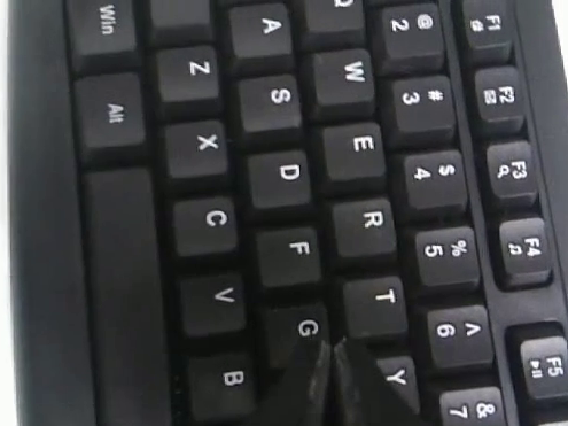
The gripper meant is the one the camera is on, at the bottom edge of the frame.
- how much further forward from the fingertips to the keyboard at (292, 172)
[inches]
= 1.4
